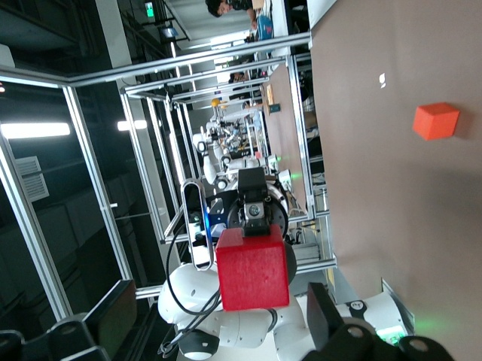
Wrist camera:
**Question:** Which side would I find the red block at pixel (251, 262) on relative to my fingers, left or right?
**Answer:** Right.

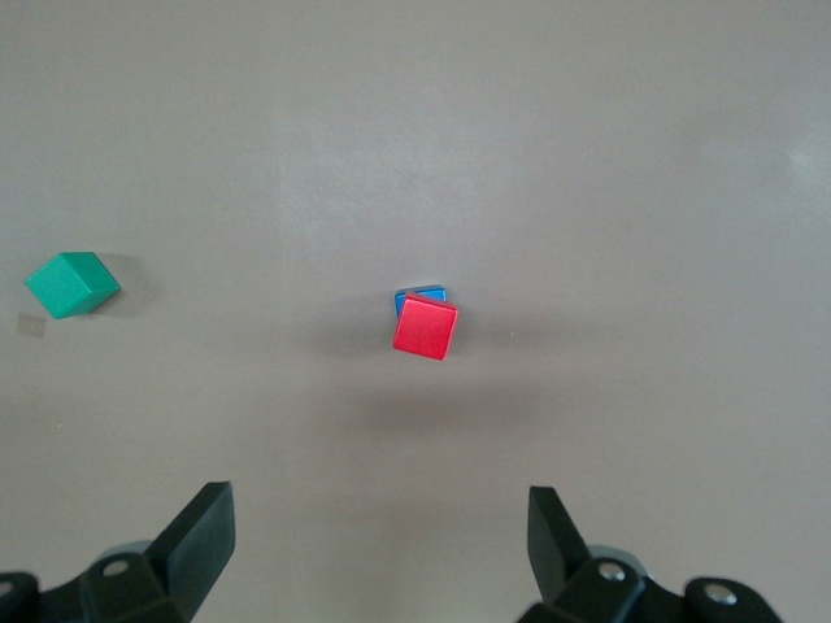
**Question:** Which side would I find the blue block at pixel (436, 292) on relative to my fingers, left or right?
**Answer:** Right.

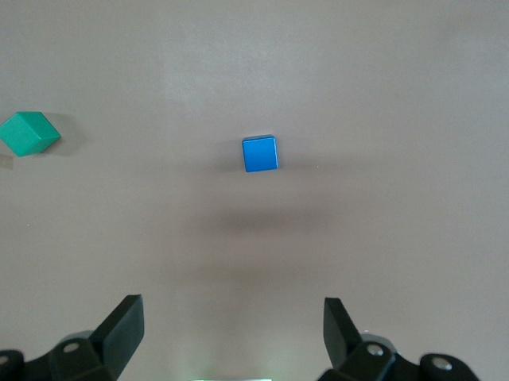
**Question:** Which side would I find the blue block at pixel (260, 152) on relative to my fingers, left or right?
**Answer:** Right.

